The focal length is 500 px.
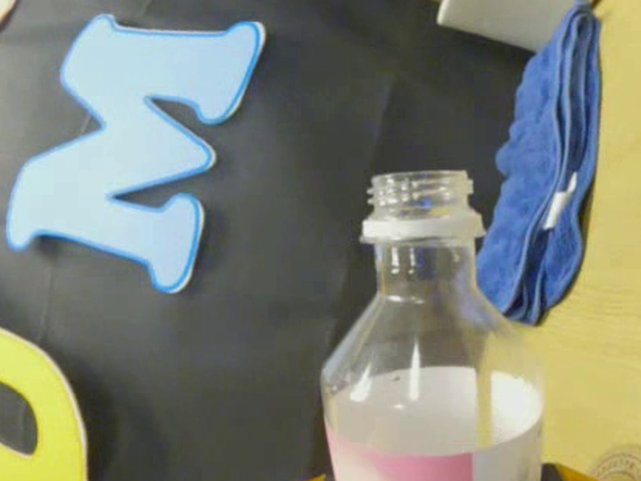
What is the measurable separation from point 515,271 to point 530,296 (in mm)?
30

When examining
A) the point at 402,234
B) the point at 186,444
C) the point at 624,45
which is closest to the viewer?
the point at 402,234

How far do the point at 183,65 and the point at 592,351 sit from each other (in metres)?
0.56

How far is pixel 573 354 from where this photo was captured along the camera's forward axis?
12.56 inches

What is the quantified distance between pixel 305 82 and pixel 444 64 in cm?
16.6

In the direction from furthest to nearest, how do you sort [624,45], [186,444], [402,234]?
[186,444]
[624,45]
[402,234]

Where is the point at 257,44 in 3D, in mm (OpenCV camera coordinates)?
(-87, -268, 557)

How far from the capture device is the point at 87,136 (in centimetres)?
56.5

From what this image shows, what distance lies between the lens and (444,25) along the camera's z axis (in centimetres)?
55.0

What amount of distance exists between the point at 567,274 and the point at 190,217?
0.39 metres

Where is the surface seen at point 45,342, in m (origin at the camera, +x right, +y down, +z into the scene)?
(-0.348, 0.133, 0.533)

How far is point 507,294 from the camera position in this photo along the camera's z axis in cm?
40.1

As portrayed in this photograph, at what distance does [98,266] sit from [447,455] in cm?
53.2

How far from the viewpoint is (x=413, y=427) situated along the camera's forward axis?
0.10m

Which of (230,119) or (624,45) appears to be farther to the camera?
(230,119)

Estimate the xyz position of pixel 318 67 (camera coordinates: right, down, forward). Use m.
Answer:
(-0.009, -0.230, 0.551)

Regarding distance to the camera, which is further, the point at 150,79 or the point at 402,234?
the point at 150,79

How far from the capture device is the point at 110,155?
55.8cm

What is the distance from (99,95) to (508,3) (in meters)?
0.51

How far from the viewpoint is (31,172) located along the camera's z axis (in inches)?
22.38

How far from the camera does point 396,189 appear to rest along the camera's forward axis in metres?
0.12

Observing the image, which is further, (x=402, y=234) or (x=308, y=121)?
(x=308, y=121)

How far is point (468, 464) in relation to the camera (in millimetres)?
98
